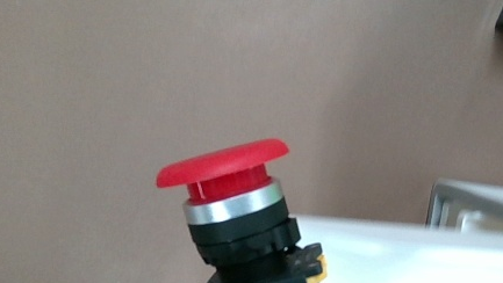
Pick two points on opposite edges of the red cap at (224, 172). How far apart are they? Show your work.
Physical span ≈ 1.2 cm
Edges: (219, 151), (230, 195)
Apparent span = √((230 - 219)² + (195 - 151)²) = 45 px
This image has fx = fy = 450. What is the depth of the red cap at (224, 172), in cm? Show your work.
Distance = focal length · physical span / apparent span = 450 · 1.2 / 45 = 12.0 cm
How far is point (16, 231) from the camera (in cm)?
39.0
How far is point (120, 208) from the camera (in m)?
0.39
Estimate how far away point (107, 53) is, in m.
0.36
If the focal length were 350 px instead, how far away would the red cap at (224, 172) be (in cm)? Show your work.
Distance = focal length · physical span / apparent span = 350 · 1.2 / 45 = 9.3 cm
